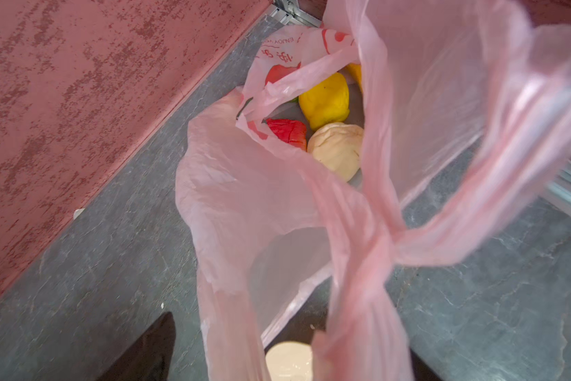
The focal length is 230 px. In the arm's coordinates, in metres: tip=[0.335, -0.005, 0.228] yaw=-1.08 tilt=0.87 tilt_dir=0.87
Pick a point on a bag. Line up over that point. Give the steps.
Bag: at (507, 80)
Where the gripper would land: (333, 293)
Error right in the image ~ 0.077 m
Error up in the image ~ 0.057 m
Image right, in the arm's axes = (cos(yaw), sin(yaw)) = (cos(-1.08), sin(-1.08)) = (0.471, -0.882)
Image up, in the arm's axes = (-sin(yaw), cos(yaw)) = (0.882, 0.471)
Move = error right * image right + error up * image up = 0.077 * (0.471, -0.882) + 0.057 * (0.882, 0.471) = (0.087, -0.041) m
Target = tip + move = (0.335, -0.005) + (0.087, -0.041) = (0.422, -0.046) m
Distance to move = sqrt(0.087**2 + (-0.041)**2) = 0.096 m
Already lined up (within 0.02 m)? 0.096 >= 0.02, so no
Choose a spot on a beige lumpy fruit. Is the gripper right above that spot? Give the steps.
Beige lumpy fruit: at (335, 143)
Where the gripper would land: (333, 293)
Error right in the image ~ 0.025 m
Error up in the image ~ 0.155 m
Image right, in the arm's axes = (cos(yaw), sin(yaw)) = (cos(-1.08), sin(-1.08)) = (0.471, -0.882)
Image up, in the arm's axes = (-sin(yaw), cos(yaw)) = (0.882, 0.471)
Move = error right * image right + error up * image up = 0.025 * (0.471, -0.882) + 0.155 * (0.882, 0.471) = (0.148, 0.051) m
Target = tip + move = (0.335, -0.005) + (0.148, 0.051) = (0.483, 0.046) m
Distance to move = sqrt(0.148**2 + 0.051**2) = 0.157 m
Lined up (within 0.02 m)? 0.157 >= 0.02, so no
